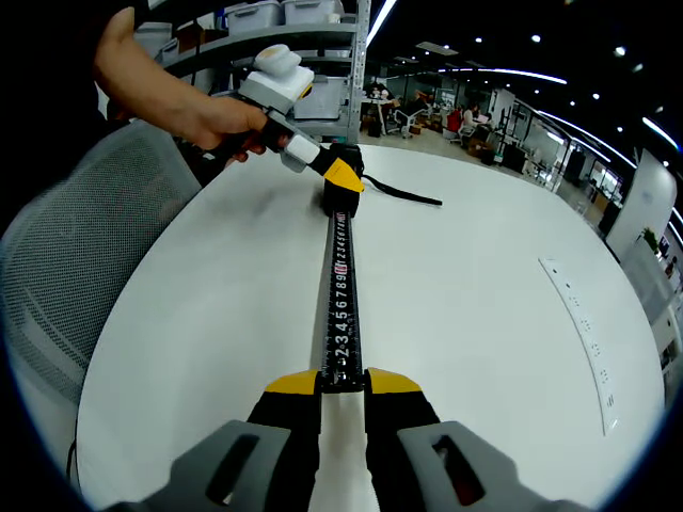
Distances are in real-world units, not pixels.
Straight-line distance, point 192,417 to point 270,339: 9.2 cm.
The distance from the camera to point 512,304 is 19.8 cm.
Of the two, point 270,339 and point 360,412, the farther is point 270,339.
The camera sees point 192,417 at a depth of 10.4 cm.
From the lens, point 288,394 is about 7.8 cm away.
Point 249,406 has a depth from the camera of 12.1 cm.
